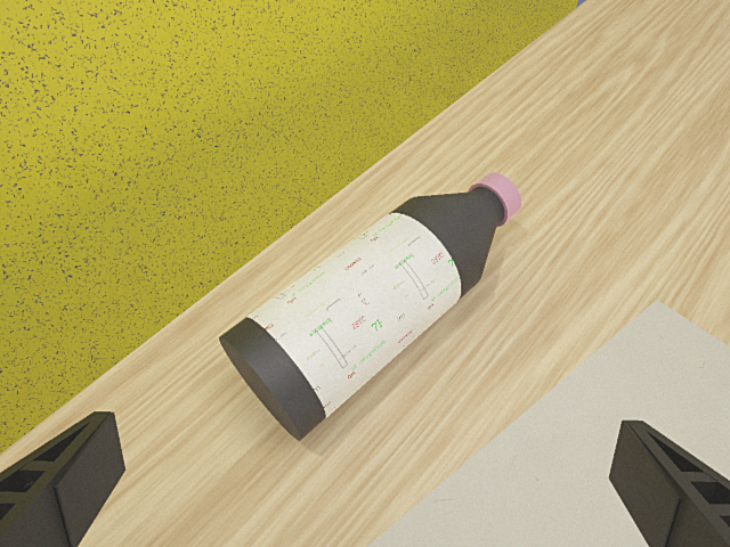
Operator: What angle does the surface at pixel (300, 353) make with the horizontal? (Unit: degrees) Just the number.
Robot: 31
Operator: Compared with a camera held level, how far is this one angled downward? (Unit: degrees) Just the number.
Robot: 49
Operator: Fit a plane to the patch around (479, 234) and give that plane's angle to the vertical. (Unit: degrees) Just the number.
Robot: 33
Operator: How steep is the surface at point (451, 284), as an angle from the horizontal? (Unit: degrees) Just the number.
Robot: 73
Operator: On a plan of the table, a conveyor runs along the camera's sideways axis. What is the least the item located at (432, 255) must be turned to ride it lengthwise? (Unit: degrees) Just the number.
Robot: 43
